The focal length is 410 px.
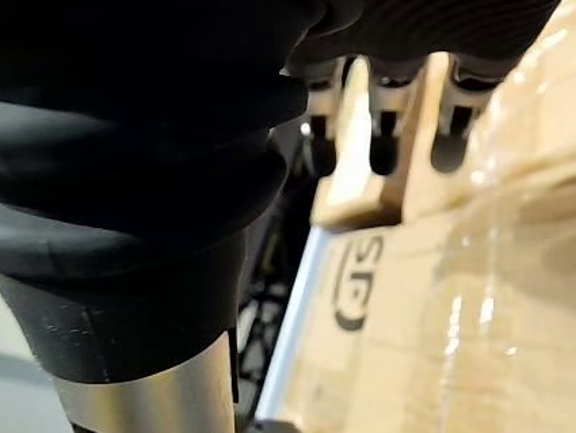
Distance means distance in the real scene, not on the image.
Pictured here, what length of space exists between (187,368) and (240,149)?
0.038 metres

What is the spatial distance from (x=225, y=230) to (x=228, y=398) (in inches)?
1.64

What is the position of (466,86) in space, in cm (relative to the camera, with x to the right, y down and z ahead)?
(5.1, -3.7, 11.2)

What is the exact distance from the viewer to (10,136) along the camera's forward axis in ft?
0.160

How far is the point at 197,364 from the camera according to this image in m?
0.072

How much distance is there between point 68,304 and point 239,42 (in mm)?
43

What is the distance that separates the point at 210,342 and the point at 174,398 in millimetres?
11

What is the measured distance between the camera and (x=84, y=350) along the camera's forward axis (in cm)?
6.6

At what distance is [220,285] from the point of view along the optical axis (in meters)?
0.068

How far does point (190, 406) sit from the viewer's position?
0.247 ft

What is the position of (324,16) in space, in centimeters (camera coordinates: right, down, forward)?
(0.6, -3.0, 6.0)

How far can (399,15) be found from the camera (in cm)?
6.9

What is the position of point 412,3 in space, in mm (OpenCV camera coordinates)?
(21, -36, 67)

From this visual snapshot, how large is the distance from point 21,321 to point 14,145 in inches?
1.18

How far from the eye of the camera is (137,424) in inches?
2.90

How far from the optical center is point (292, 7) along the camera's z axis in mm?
52

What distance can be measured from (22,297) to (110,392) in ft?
0.070

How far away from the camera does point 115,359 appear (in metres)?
0.067
